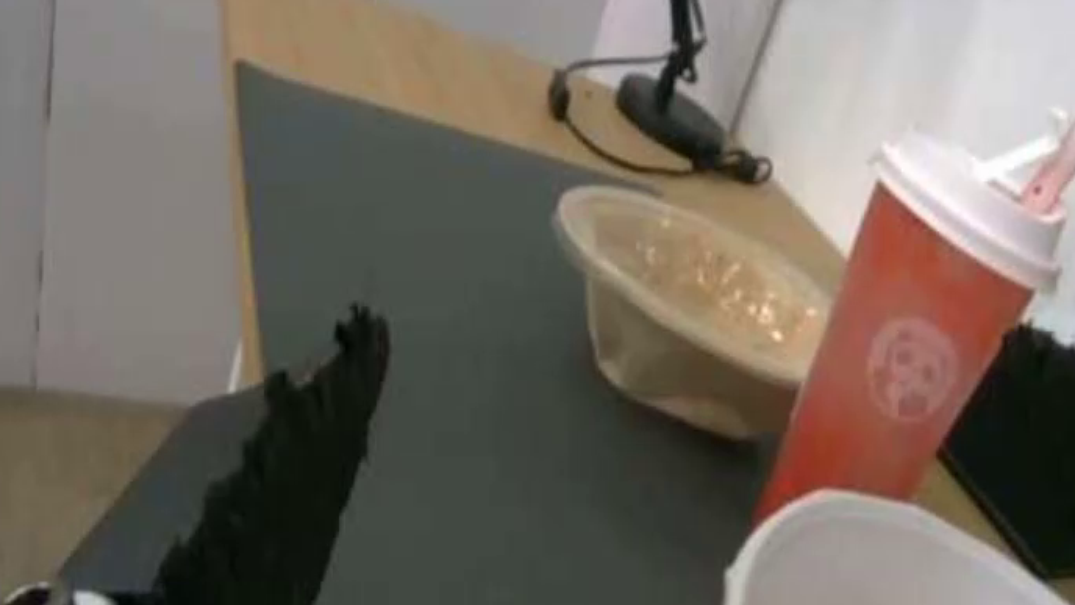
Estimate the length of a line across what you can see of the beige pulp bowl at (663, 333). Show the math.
True size ≈ 13.0 cm
Edge pixels: (636, 399), (711, 220)
Size in pixels = √((711 - 636)² + (399 - 220)²) = 194 px
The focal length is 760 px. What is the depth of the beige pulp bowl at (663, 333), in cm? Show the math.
Distance = focal length × true size / size in pixels = 760 × 13.0 / 194 = 50.9 cm
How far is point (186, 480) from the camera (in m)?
0.082
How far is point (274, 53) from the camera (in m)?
0.633
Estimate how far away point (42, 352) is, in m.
1.220
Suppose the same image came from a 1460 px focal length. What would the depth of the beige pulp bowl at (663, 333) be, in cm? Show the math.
Distance = focal length × true size / size in pixels = 1460 × 13.0 / 194 = 97.8 cm
